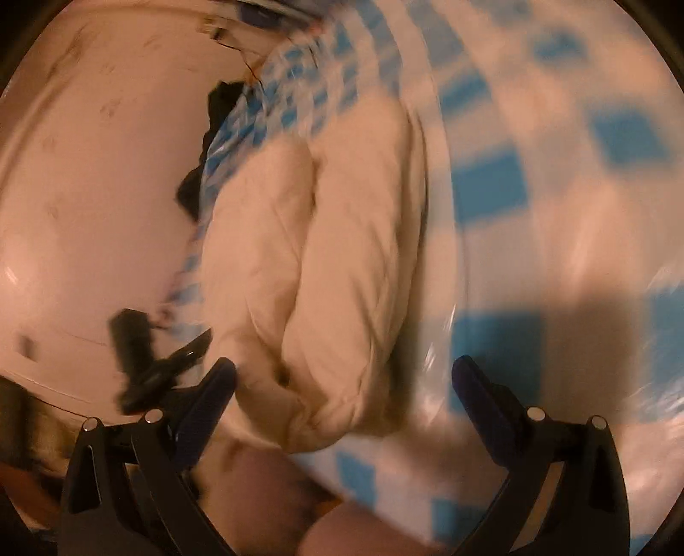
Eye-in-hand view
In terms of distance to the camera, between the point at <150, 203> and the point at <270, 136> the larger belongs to the point at <150, 203>.
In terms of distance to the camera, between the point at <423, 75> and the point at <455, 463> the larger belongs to the point at <423, 75>.
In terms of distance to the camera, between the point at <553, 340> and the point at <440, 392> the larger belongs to the point at <440, 392>.
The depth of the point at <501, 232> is twelve centimetres.
